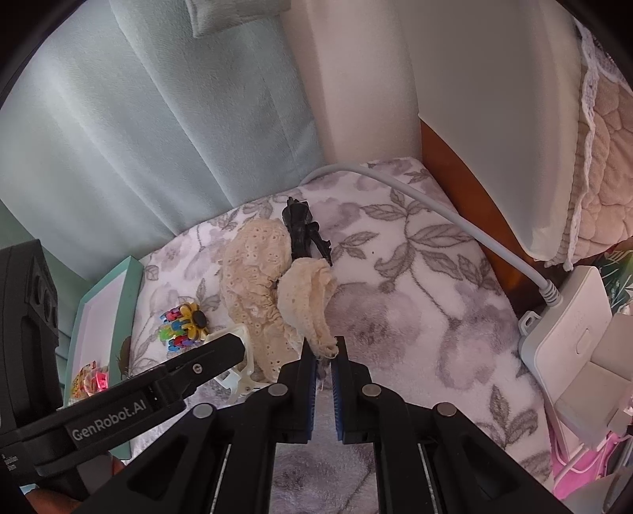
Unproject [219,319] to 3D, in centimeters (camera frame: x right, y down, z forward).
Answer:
(-9.4, 3.8, 21.1)

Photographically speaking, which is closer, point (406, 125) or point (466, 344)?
point (466, 344)

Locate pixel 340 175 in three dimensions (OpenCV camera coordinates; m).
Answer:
(0.022, -0.118, 0.261)

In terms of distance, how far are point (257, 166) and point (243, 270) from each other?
0.153 m

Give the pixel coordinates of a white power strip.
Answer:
(570,328)

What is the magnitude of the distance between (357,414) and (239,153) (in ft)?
0.826

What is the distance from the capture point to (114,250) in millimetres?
291

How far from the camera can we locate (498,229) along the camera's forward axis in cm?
13.6

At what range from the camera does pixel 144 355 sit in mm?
221

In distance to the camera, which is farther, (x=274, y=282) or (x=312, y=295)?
(x=274, y=282)

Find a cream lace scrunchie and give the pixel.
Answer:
(307,301)

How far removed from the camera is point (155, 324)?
0.239m

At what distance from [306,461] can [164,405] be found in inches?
4.14

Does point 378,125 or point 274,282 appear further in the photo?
point 378,125

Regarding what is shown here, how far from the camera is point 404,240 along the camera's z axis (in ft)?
0.630

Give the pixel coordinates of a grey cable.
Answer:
(453, 216)

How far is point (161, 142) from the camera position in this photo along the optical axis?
7.25 inches

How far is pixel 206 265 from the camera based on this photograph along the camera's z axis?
0.256 metres

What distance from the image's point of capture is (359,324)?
16.8 centimetres

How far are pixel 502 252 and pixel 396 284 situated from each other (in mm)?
82
